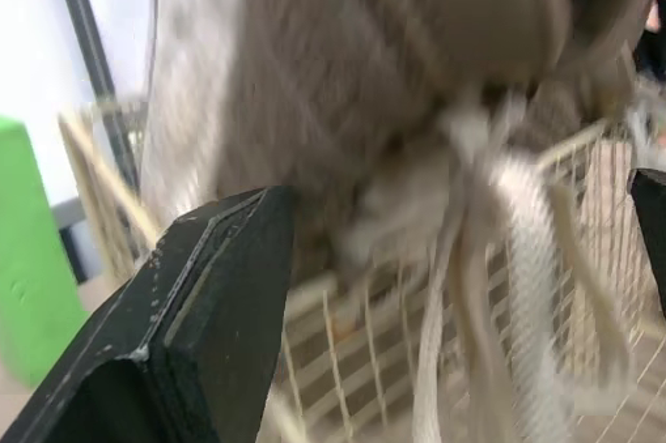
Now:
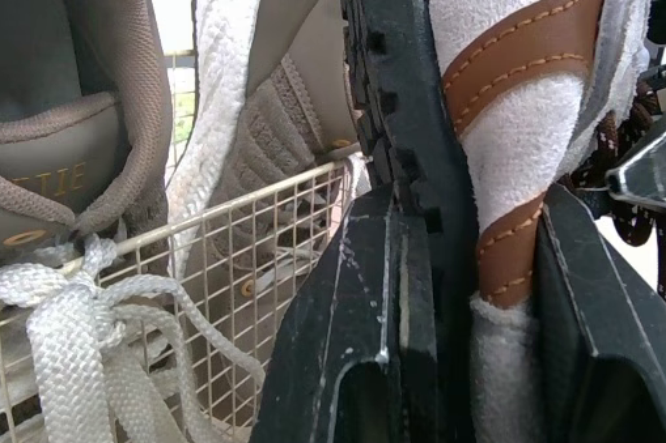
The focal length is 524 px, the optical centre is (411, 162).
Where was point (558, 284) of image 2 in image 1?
on the gripper
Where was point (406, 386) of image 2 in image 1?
on the gripper
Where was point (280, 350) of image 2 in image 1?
on the gripper
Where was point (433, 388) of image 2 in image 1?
on the gripper
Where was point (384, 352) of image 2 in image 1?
moved
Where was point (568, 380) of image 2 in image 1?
on the gripper
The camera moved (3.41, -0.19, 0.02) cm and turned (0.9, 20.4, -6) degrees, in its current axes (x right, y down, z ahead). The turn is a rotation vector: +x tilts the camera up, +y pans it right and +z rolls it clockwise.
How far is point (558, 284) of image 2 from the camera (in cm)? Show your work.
In image 1: it moves with the camera, so can't triangulate
Estimated depth ~ 6.4 cm
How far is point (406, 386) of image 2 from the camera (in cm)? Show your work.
In image 1: it moves with the camera, so can't triangulate
Estimated depth ~ 6.1 cm
